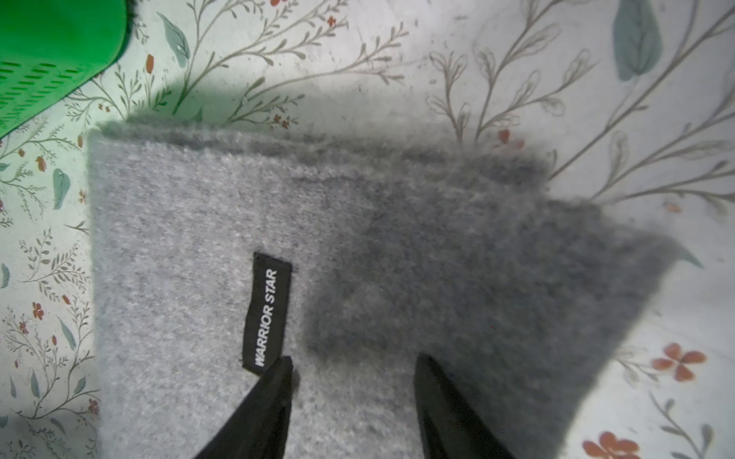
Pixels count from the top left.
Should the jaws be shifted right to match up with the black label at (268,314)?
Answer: no
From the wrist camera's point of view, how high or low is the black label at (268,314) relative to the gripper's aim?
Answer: up 0.4 in
